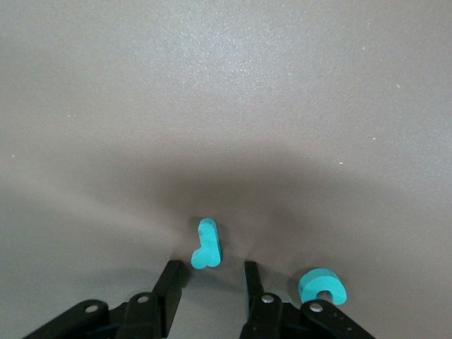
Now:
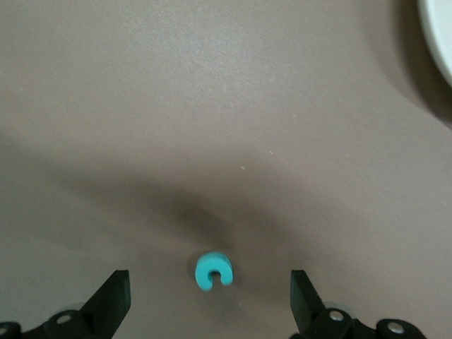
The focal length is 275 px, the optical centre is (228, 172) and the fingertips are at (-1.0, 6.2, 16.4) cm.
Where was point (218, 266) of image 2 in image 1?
[327, 284]
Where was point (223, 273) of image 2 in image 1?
[334, 292]
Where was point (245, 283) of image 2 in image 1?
[360, 302]
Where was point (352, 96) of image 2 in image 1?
out of view
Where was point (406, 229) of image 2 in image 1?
out of view
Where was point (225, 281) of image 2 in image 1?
[338, 301]
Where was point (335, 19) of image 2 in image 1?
out of view
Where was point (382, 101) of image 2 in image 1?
out of view
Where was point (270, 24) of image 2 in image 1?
out of view
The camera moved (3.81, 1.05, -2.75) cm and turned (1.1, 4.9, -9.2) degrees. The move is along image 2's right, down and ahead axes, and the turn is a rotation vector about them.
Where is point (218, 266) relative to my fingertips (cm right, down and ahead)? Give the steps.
In image 1: (327, 284)
Lens distortion: small
Without the rotation = (327, 284) rotated by (-1.1, -4.9, 9.2) degrees = (283, 300)
Parallax in x = 283 - 218 = 65 px
Pixels from centre = 283 - 228 = 55 px
Depth = (focal length * move right - pixels from centre * move ahead) / parallax = (275 * 3.81 - 55 * (-2.75)) / 65 = (1047.75 - (-151.25)) / 65 = 1199 / 65 = 18.4 cm
Right of the camera = (x - centre x) * depth / focal length = (218 - 228) * 18.4 / 275 = -0.7 cm
Down from the camera = (y - centre y) * depth / focal length = (266 - 172) * 18.4 / 275 = 6.3 cm
From the fingertips = (right, down, depth) - fingertips = (-0.7, 6.3, 18.4) - (-1.0, 6.2, 16.4) = (0.3, 0.1, 2.0) cm
Between the fingers? no
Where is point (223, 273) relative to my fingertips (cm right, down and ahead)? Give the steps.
In image 1: (334, 292)
Lens distortion: small
Without the rotation = (334, 292) rotated by (-1.1, -4.9, 9.2) degrees = (288, 308)
Parallax in x = 288 - 223 = 65 px
Pixels from centre = 288 - 228 = 60 px
Depth = (focal length * move right - pixels from centre * move ahead) / parallax = (275 * 3.81 - 60 * (-2.75)) / 65 = (1047.75 - (-165)) / 65 = 1212.75 / 65 = 18.7 cm
Right of the camera = (x - centre x) * depth / focal length = (223 - 228) * 18.7 / 275 = -0.3 cm
Down from the camera = (y - centre y) * depth / focal length = (273 - 172) * 18.7 / 275 = 6.9 cm
From the fingertips = (right, down, depth) - fingertips = (-0.3, 6.9, 18.7) - (-1.0, 6.2, 16.4) = (0.7, 0.7, 2.3) cm
Between the fingers? no
